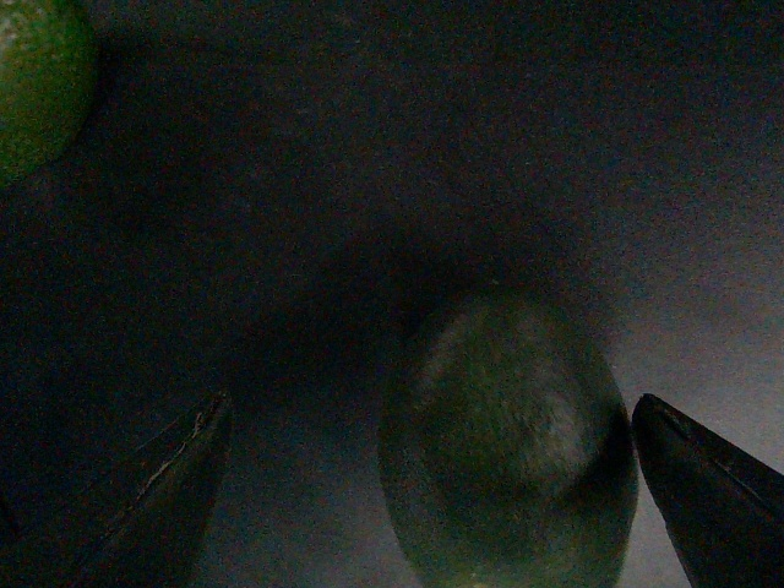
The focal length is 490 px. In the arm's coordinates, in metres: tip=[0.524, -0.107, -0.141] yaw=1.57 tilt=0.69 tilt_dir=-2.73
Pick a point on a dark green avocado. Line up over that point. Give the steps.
Dark green avocado: at (508, 442)
Spot straight below the gripper: (430, 408)
Gap right in the picture ≈ 0.016 m
Gap up in the picture ≈ -0.004 m
Picture right, in the arm's axes = (cos(yaw), sin(yaw)) = (cos(1.57), sin(1.57)) = (0.001, 1.000)
Picture up, in the arm's axes = (-sin(yaw), cos(yaw)) = (-1.000, 0.001)
Move = gap right × picture right + gap up × picture up = 0.016 × (0.001, 1.000) + (-0.004) × (-1.000, 0.001) = (0.004, 0.016) m
New position = tip + move = (0.524, -0.107) + (0.004, 0.016) = (0.528, -0.091) m
Length of the move = √(0.004² + 0.016²) = 0.016 m
Lined up already (within 0.02 m)? 0.016 < 0.02, so yes
